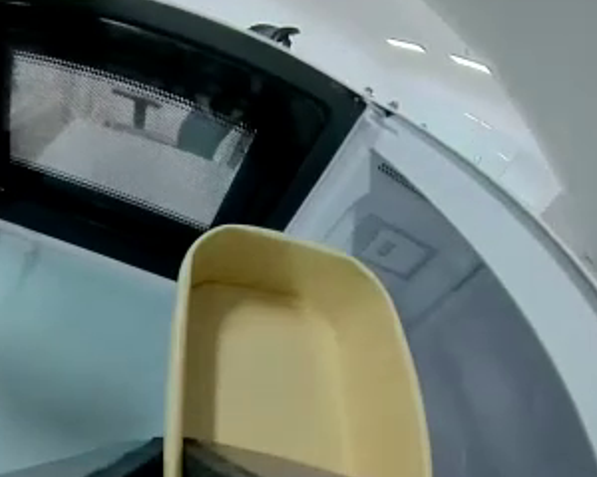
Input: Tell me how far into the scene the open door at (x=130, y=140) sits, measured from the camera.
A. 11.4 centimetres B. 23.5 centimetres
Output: B.
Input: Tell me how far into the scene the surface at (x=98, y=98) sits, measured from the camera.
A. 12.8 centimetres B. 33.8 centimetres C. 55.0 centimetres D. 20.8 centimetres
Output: D.
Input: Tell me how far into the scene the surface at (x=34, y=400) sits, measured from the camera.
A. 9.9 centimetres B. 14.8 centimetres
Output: B.
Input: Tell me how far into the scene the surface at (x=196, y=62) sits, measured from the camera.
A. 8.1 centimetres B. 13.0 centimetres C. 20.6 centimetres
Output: C.
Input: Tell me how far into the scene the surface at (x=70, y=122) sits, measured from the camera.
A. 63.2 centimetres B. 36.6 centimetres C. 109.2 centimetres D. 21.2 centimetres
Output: D.
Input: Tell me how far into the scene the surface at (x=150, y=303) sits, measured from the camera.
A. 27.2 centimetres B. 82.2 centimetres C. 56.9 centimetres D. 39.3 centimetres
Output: A.
